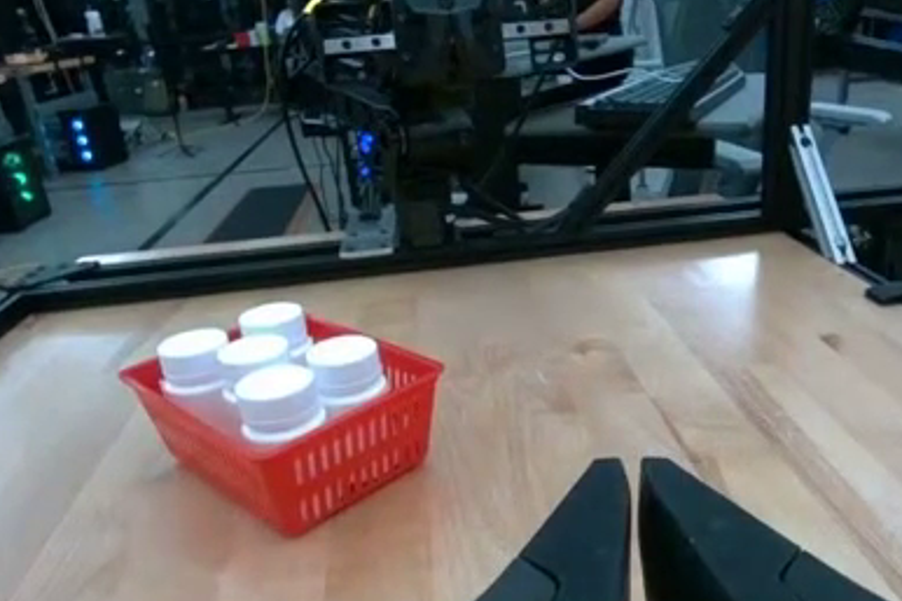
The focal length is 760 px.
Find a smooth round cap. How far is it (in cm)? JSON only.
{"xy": [276, 391], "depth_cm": 35.5}
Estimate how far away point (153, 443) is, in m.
0.460
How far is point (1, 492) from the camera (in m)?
0.419
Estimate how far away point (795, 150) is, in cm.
73.6
